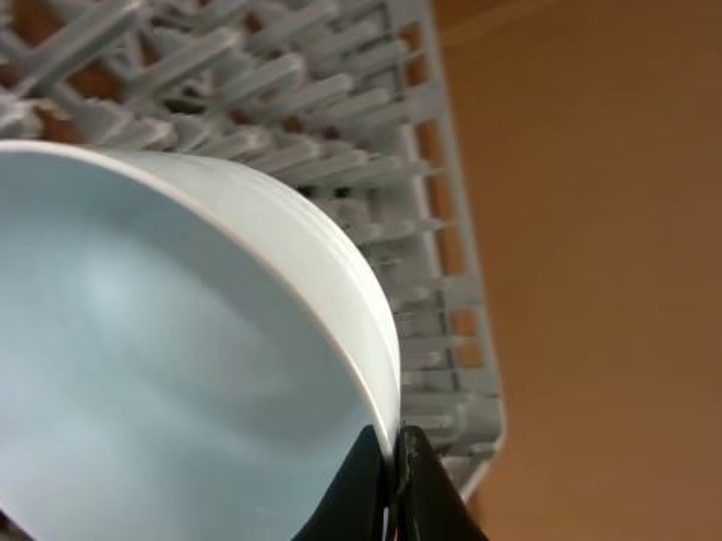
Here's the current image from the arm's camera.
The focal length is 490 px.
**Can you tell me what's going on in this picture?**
A close-up view shows a smooth, pale bowl held at its rim by the dark tips of a gripper. Behind it is a grey plastic rack with rows of prongs, resting on a plain, warm-toned surface.

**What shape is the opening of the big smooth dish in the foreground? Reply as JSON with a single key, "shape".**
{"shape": "round"}

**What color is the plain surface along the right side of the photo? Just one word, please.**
Brown

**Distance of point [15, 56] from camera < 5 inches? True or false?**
False.

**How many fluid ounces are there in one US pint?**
16 fluid ounces

